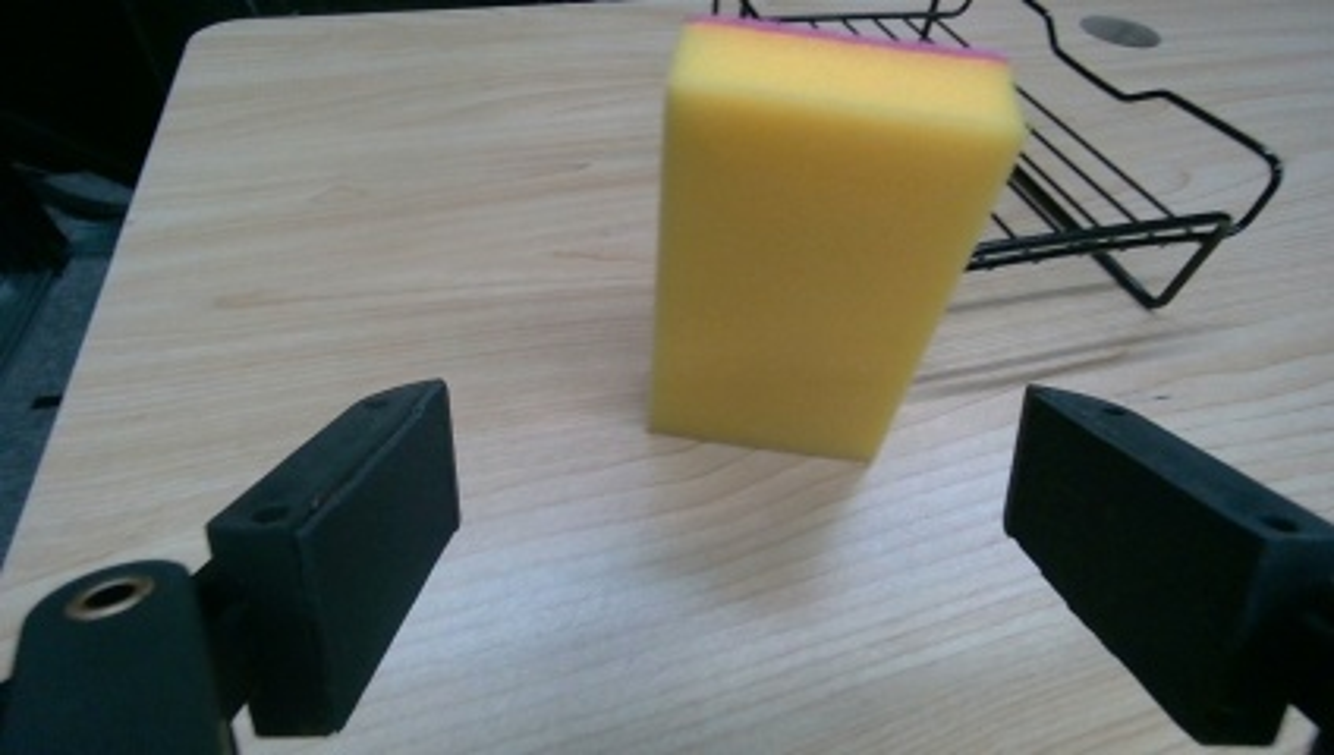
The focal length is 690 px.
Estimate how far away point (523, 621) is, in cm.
17.2
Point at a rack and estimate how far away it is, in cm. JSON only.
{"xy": [1077, 209], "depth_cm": 30.2}
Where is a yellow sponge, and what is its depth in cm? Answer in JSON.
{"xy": [841, 136], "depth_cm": 13.2}
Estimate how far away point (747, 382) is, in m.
0.188
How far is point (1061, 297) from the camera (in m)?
0.264
